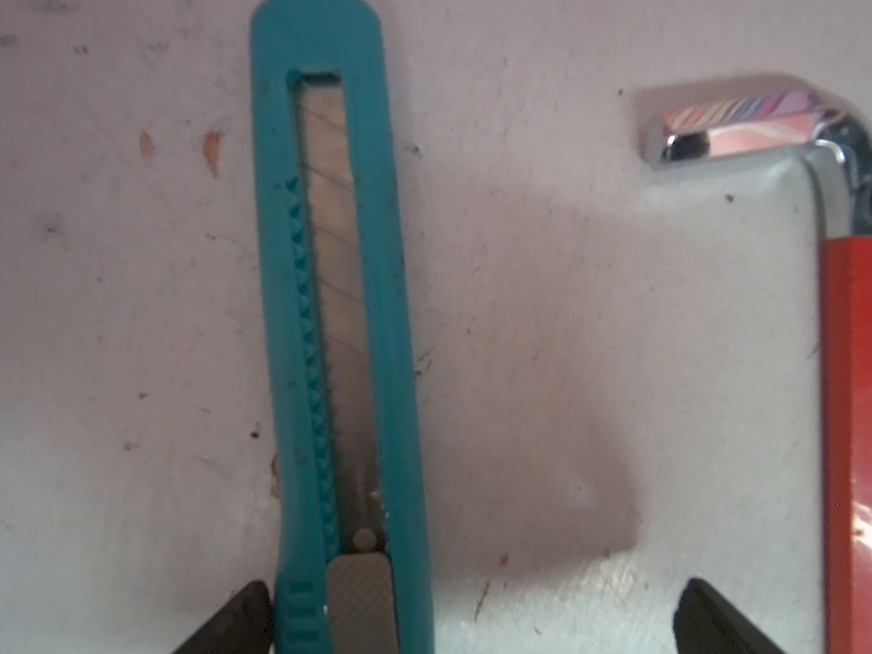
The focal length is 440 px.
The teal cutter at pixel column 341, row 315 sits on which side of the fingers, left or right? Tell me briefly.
That's left.

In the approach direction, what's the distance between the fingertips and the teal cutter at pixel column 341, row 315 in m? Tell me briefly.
Approx. 0.02 m.

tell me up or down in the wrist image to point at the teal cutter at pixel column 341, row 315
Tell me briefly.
The gripper should go up.

